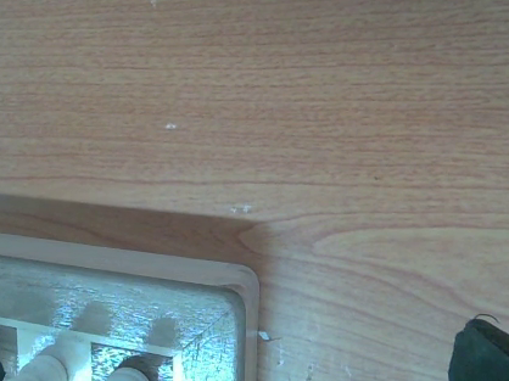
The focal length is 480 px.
Operator: Find the gripper displacement, left-right and up-down in the camera view, that aligns it with the lightly sheened wood-grain board seen at 336,87.
A. right: 34 millimetres, down: 30 millimetres
B. left: 34 millimetres, down: 30 millimetres
C. right: 34 millimetres, up: 30 millimetres
D. left: 34 millimetres, up: 30 millimetres
Robot: C. right: 34 millimetres, up: 30 millimetres
Operator: How far forward, along the gripper's axis, is the lightly sheened wood-grain board seen at 336,87 from the tips of the jaws?
A. 79 millimetres
B. 113 millimetres
Robot: A. 79 millimetres
